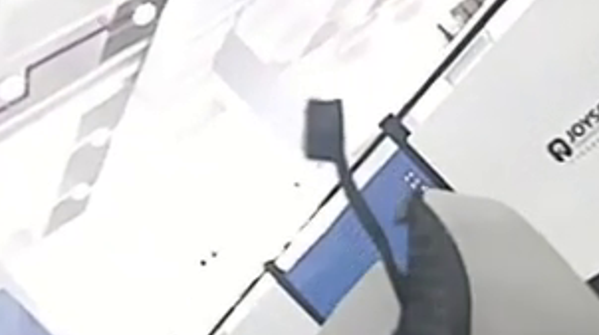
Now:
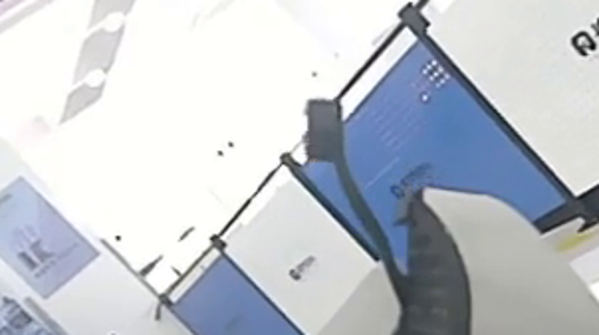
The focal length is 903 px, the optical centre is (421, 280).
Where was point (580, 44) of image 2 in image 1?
[556, 150]
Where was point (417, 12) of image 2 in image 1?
[397, 123]
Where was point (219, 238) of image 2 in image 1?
out of view
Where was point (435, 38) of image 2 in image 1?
[415, 147]
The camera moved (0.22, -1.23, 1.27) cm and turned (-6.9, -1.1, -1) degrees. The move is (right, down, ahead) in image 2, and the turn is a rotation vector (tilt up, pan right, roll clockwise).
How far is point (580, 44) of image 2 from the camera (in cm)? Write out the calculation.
In image 1: (556, 150)
Lens distortion: small
With the camera's turn undone = (556, 150) rotated by (6.9, 1.1, 1) degrees = (581, 39)
Parallax in y = 39 - 44 = -5 px, too small to triangulate
Depth by eye ≈ 284.6 cm
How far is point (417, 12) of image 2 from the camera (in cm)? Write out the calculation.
In image 1: (397, 123)
Lens distortion: small
With the camera's turn undone = (397, 123) rotated by (6.9, 1.1, 1) degrees = (418, 8)
Parallax in y = 8 - 12 = -4 px, too small to triangulate
Depth by eye ≈ 310.7 cm
